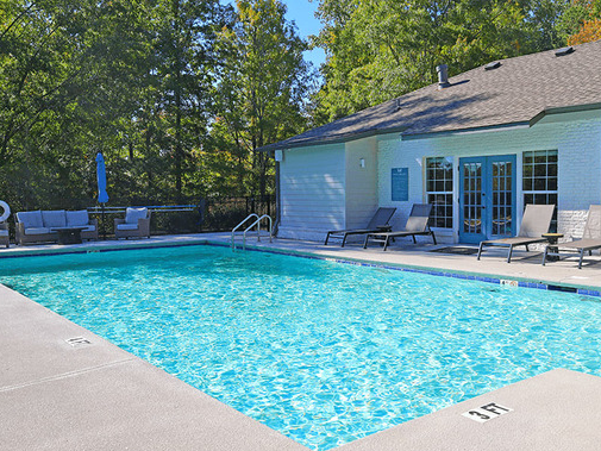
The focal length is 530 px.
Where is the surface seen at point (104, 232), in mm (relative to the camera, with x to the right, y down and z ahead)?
(-5439, 196, 14585)

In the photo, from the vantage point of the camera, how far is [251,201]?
18415 mm

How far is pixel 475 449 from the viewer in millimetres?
2408

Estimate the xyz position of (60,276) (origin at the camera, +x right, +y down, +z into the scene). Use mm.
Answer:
(-4460, 948, 9774)

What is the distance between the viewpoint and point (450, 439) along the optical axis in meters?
2.51

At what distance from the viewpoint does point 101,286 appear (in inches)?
342

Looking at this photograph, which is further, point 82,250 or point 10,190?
point 10,190

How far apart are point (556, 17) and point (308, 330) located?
31.9m

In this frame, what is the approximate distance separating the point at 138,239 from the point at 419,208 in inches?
299

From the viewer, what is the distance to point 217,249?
13312 millimetres

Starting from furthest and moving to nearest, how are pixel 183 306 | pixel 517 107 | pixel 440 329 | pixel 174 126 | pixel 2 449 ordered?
1. pixel 174 126
2. pixel 517 107
3. pixel 183 306
4. pixel 440 329
5. pixel 2 449

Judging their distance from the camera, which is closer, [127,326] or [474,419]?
[474,419]

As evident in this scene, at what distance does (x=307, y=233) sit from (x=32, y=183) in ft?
30.0

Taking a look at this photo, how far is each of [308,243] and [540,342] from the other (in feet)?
26.8

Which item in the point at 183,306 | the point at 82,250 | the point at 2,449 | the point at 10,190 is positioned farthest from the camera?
the point at 10,190

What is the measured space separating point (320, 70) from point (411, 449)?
79.9 ft

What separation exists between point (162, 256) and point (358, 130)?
5570 millimetres

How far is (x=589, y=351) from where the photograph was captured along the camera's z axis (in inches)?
188

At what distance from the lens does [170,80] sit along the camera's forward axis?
67.5 feet

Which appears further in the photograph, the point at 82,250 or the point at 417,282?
the point at 82,250

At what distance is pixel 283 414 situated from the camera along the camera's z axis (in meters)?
3.71

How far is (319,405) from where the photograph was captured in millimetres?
3830

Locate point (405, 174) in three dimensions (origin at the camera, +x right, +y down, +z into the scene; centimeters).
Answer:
(248, -121, 1253)
